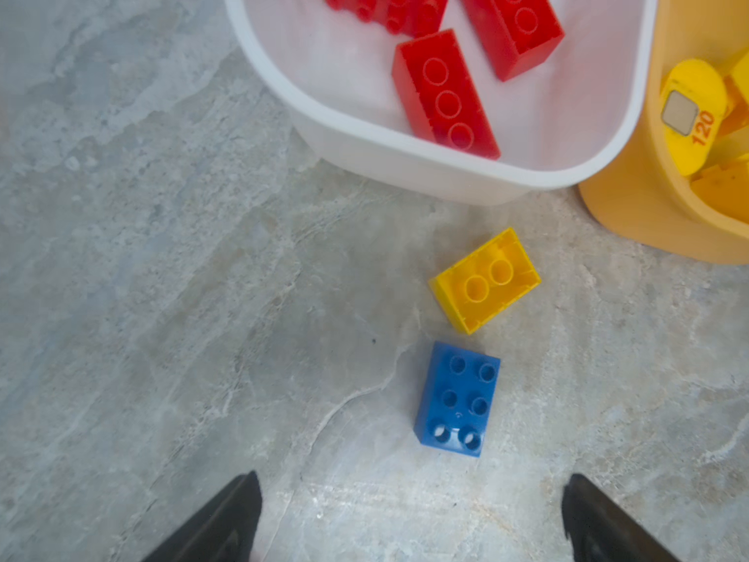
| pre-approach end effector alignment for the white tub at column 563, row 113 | Right by 0.085 m, up by 0.092 m |
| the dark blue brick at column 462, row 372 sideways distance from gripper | Right by 0.027 m |
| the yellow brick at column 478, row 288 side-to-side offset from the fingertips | Right by 0.036 m |
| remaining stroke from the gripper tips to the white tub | 0.140 m |
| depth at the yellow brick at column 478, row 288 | 0.168 m |
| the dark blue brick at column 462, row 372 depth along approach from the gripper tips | 0.069 m |
